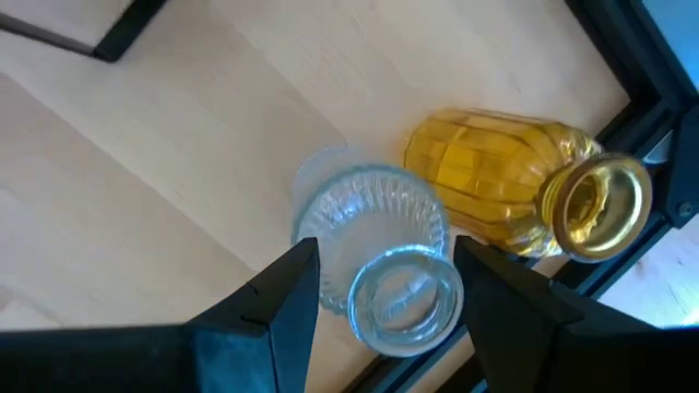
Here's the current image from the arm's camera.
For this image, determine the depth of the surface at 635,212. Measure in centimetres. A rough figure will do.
11 cm
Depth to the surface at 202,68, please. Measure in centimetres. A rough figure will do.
18 cm
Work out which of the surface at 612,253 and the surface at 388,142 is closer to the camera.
the surface at 612,253
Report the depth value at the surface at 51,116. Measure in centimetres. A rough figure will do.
18 cm
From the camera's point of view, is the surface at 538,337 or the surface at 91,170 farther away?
the surface at 91,170
